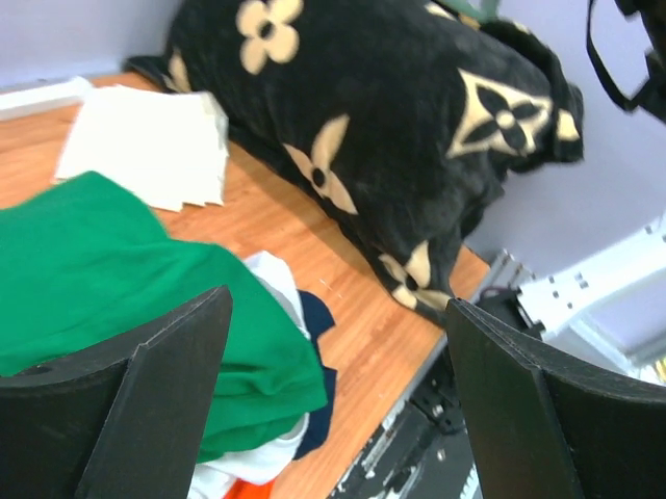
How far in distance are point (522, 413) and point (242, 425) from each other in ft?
0.59

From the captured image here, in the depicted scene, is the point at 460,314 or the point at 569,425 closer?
the point at 569,425

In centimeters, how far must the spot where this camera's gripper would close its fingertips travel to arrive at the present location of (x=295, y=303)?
17.5

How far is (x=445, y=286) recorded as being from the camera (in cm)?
60.3

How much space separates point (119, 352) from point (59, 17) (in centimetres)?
75.5

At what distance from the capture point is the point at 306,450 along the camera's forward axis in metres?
0.34

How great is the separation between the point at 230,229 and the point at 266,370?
369mm

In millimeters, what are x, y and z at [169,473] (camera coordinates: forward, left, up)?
(100, 42, -55)

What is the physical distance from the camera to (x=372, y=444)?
456 millimetres

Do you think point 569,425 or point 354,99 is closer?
point 569,425

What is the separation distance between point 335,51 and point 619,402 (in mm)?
549

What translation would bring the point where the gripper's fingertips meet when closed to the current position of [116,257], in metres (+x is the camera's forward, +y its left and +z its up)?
(0.042, 0.105, 0.017)

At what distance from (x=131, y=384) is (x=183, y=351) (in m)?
0.03

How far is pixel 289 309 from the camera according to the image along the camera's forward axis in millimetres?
313

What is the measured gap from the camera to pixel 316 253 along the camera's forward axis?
24.03 inches

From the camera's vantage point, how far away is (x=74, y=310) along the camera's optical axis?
17.4cm

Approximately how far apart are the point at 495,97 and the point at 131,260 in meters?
0.47

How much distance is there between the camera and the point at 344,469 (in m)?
0.43

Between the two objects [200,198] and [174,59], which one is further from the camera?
[174,59]

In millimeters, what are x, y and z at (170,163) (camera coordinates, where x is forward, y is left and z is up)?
(595, 249, 132)

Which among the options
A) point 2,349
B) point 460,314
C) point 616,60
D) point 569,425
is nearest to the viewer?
point 569,425

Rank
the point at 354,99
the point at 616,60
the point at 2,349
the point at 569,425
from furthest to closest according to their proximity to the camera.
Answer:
1. the point at 616,60
2. the point at 354,99
3. the point at 2,349
4. the point at 569,425

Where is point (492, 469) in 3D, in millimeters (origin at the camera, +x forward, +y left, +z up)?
(103, -39, -55)

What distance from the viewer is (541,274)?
776 mm

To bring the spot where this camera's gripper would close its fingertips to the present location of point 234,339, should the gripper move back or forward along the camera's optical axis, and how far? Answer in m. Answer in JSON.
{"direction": "forward", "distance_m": 0.076}

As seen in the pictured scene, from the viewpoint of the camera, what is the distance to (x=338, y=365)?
505mm

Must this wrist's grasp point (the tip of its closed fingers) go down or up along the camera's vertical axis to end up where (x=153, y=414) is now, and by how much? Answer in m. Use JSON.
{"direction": "down", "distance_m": 0.018}
